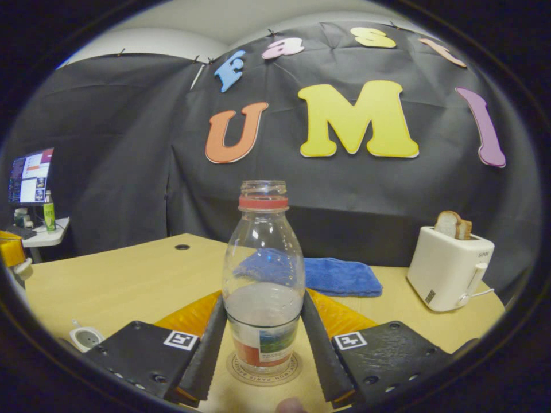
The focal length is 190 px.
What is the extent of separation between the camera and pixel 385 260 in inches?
19.94

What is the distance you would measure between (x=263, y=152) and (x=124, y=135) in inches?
29.14

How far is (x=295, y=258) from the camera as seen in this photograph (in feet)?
0.370

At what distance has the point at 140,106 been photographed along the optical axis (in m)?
0.679

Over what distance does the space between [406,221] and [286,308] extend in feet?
1.741

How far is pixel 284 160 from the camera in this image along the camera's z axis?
0.639m

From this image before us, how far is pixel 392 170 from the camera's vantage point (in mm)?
482

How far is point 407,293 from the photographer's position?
310 millimetres

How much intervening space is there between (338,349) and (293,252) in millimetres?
71

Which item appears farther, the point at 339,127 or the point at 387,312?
the point at 339,127

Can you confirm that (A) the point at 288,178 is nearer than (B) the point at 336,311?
No

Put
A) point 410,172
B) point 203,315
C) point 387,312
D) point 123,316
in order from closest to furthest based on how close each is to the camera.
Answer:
point 203,315
point 123,316
point 387,312
point 410,172

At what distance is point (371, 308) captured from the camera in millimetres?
274

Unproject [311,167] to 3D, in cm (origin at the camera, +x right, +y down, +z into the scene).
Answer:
(11.9, -14.8, 60.4)

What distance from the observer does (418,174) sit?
43.9 cm

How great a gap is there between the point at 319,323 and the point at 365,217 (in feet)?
1.657

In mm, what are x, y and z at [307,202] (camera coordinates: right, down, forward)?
(105, -18, 603)

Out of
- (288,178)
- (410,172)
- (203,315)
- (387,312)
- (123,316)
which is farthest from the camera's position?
(288,178)

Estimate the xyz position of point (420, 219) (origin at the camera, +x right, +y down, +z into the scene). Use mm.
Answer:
(436, 31, 443)

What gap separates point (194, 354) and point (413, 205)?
1.983ft

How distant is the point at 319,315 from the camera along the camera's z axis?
0.316 ft

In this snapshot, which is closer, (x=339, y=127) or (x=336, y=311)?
(x=336, y=311)

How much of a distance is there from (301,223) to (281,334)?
523 mm
